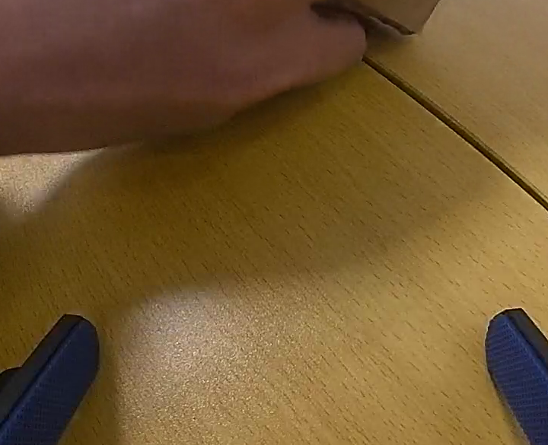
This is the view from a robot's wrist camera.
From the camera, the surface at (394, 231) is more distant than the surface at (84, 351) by 2.2 centimetres.
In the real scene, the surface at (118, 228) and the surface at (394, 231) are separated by 8.2 centimetres, point to point.
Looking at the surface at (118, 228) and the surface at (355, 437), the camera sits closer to the surface at (355, 437).
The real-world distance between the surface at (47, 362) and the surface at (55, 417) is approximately 1.3 centimetres.
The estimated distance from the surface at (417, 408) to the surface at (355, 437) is 1.7 centimetres.
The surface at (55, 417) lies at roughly 9.1 centimetres from the camera.
